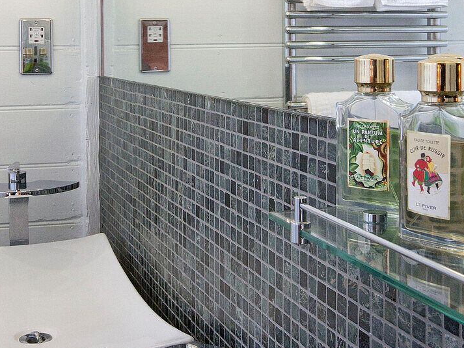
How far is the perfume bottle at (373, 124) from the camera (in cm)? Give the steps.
Endpoints: (378, 54), (360, 210)
True span ≈ 12.4 cm
Span in the image = √((378 − 360)² + (210 − 54)²) = 157 px
Focal length ≈ 700 px
Depth = focal length × true span / span in the image = 700 × 12.4 / 157 = 55.3 cm
